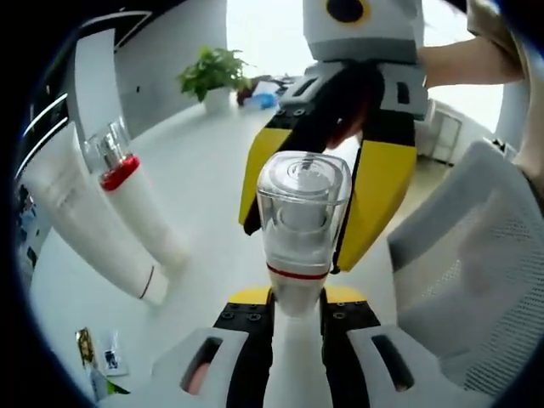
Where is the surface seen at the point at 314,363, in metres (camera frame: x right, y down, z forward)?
(0.020, 0.124, 0.105)

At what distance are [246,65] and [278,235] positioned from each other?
3.194ft

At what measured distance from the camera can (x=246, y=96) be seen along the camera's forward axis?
0.753 meters

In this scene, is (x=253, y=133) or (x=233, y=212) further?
(x=253, y=133)

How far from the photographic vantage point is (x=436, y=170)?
1.685m

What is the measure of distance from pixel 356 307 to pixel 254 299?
0.055m

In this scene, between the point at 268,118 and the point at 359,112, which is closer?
the point at 359,112

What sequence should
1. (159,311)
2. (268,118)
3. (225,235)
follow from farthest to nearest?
(268,118)
(225,235)
(159,311)

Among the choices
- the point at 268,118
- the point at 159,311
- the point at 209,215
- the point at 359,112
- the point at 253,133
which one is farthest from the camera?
the point at 268,118

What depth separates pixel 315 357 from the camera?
0.109 meters

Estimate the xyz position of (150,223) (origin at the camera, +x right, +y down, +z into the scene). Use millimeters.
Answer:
(-124, 12, 124)

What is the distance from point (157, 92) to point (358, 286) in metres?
3.037

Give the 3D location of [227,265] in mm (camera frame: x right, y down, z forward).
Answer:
(-65, 59, 175)

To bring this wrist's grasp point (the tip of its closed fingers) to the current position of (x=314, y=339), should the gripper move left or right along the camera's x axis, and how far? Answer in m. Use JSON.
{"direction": "right", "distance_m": 0.023}

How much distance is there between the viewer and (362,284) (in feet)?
0.508

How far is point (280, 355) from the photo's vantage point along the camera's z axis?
11.1cm

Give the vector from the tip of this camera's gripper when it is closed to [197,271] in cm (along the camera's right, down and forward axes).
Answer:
(-9.7, 1.7, 4.4)

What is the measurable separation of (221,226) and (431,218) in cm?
24.6

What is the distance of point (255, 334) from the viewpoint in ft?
0.203

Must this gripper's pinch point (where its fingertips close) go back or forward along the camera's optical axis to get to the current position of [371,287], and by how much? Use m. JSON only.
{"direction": "forward", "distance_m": 0.027}

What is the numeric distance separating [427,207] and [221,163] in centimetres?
35.1

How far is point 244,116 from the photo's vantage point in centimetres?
61.3

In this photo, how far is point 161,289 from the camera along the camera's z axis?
13.9 centimetres

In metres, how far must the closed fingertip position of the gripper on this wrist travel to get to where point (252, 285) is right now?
0.053

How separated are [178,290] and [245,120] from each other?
578 mm

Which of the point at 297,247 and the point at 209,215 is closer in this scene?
the point at 297,247

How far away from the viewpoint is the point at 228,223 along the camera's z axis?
0.717 ft
